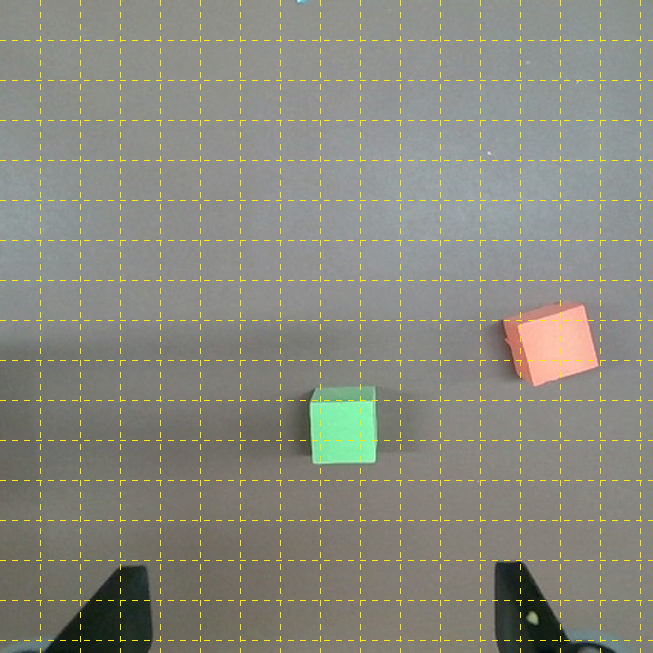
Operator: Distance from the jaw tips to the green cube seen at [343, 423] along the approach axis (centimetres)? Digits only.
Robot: 37.5
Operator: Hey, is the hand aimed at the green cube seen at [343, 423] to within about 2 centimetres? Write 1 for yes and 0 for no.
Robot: 0
